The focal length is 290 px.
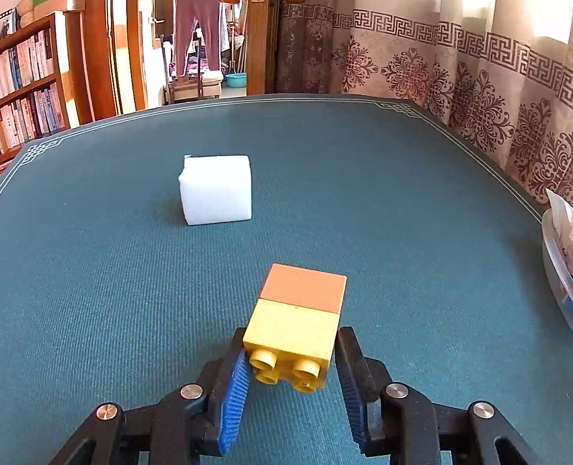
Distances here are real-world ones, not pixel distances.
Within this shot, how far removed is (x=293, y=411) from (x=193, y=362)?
0.198 feet

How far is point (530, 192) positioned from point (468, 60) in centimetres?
27.2

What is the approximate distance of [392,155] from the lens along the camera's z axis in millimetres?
338

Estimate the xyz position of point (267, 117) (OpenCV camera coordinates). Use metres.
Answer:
(-0.027, -0.166, 0.398)

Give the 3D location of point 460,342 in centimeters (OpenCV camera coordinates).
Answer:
(11.3, 6.9, 15.6)

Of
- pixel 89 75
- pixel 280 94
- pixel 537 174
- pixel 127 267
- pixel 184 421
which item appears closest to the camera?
pixel 184 421

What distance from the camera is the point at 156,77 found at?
2423mm

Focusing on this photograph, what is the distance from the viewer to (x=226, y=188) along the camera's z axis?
210 mm

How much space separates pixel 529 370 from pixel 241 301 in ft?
0.685

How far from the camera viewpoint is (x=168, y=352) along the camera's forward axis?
14.7cm

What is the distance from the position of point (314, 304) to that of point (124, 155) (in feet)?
1.057

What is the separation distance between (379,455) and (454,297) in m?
0.160

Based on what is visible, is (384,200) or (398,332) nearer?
(398,332)

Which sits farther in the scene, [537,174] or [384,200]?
[537,174]

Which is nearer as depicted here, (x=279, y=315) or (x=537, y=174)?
(x=279, y=315)

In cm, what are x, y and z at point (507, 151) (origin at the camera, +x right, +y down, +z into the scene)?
(34.1, -13.7, 35.0)

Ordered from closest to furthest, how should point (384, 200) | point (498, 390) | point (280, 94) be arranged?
point (498, 390), point (384, 200), point (280, 94)

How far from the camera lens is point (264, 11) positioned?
1.501 ft

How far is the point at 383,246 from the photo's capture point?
218 mm

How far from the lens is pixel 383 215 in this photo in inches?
9.75

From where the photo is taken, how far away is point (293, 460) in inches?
4.24

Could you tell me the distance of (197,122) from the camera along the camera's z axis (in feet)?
1.252

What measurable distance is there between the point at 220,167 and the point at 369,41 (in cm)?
57.1
